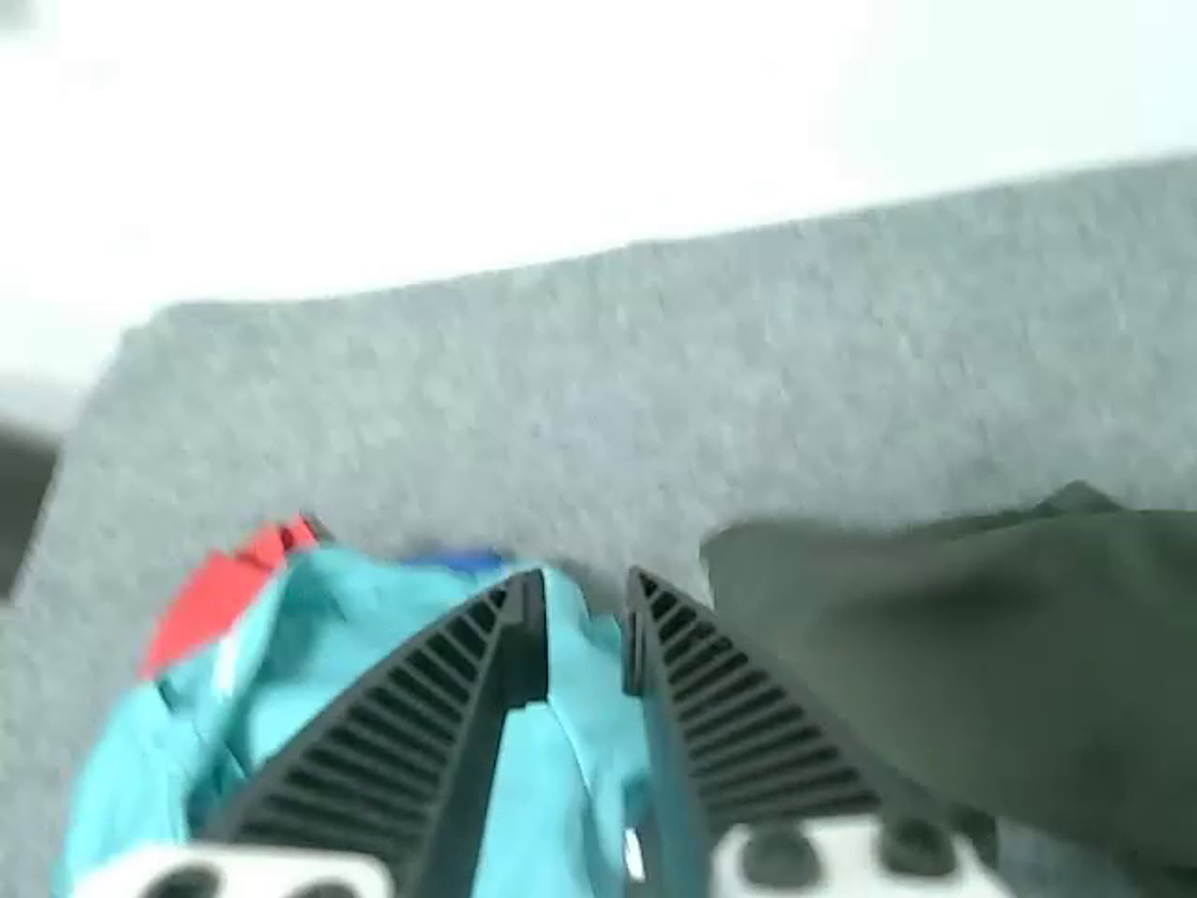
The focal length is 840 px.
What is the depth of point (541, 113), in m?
0.453
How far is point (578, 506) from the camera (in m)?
0.433
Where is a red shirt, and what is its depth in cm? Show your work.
Pixel: (216, 595)
Edges: (137, 673), (297, 516)
Size in the image = √((297 - 137)² + (673 - 516)²) = 224 px
True size ≈ 11.6 cm
Distance = focal length × true size / size in the image = 840 × 11.6 / 224 = 43.5 cm
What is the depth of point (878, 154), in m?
0.462
